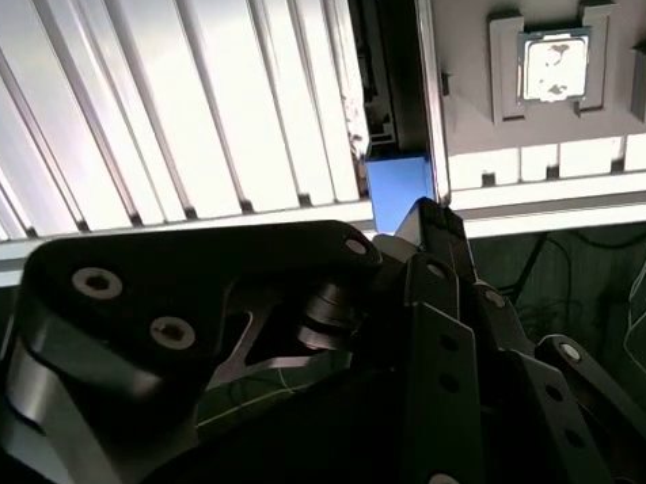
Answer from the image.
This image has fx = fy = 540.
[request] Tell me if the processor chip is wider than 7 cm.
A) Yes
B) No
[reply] B
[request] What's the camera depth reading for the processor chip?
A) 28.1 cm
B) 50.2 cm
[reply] A
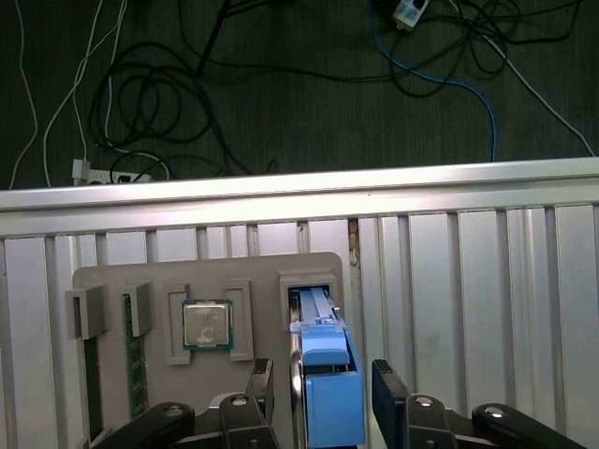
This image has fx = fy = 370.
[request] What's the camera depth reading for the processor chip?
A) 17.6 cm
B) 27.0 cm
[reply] B
